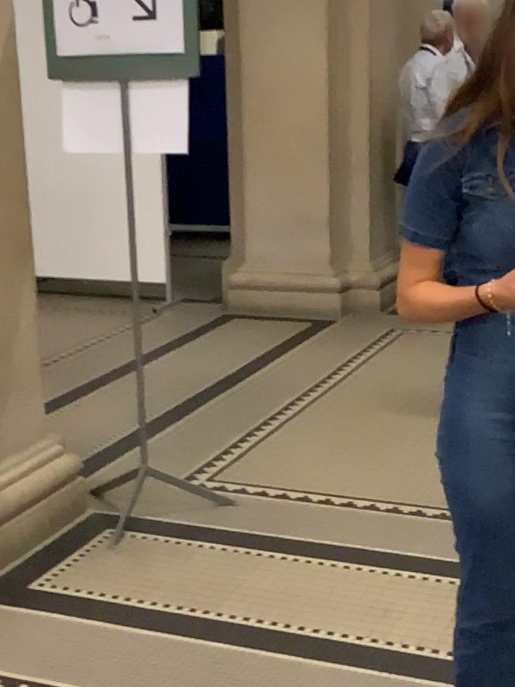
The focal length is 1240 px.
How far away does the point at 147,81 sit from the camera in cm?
388

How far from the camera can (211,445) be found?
4.72m

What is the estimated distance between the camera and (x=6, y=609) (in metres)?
3.42

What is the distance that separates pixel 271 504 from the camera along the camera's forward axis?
4.15 m

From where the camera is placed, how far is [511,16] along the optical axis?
6.69 feet

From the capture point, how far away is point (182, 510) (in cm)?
413

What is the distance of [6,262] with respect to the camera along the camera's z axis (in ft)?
12.5

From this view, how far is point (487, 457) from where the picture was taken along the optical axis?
2200 millimetres

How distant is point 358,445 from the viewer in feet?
15.4
